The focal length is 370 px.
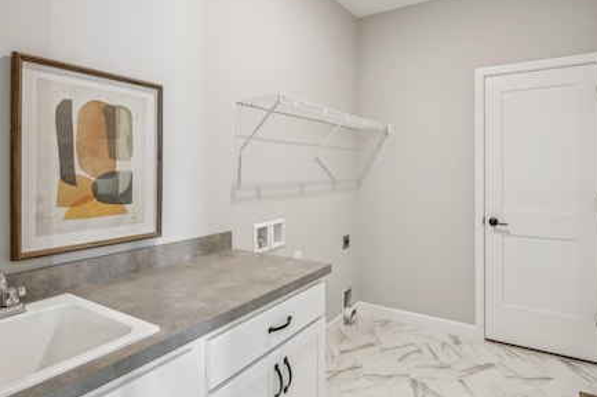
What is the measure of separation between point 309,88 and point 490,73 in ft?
4.46

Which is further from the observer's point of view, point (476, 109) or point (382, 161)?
point (382, 161)

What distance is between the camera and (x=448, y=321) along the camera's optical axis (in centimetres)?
290

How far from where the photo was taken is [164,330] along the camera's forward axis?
102 centimetres

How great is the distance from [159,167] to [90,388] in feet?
3.19

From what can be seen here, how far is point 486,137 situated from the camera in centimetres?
263

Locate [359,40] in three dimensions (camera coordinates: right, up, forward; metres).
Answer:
(0.56, 1.45, 3.23)

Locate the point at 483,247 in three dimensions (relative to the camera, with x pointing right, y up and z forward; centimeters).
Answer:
(141, -37, 270)

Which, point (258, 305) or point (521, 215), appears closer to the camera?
point (258, 305)

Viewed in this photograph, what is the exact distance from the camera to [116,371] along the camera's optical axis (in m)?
0.87

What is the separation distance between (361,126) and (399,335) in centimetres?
167

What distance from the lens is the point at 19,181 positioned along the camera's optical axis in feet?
4.04

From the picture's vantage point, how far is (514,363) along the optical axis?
245cm

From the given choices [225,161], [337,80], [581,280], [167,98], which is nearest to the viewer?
[167,98]

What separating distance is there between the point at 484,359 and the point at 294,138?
2.02m

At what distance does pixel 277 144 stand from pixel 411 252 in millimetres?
1534

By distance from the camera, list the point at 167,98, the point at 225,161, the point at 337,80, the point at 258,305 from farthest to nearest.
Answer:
the point at 337,80, the point at 225,161, the point at 167,98, the point at 258,305

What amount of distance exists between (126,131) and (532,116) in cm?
256

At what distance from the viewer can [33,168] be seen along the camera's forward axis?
127cm

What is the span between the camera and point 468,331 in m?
2.81

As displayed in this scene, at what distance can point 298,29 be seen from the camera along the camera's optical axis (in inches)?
97.5

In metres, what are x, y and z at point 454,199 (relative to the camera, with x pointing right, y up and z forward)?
(1.24, 0.00, 2.82)

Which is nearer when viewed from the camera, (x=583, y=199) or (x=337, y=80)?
(x=583, y=199)
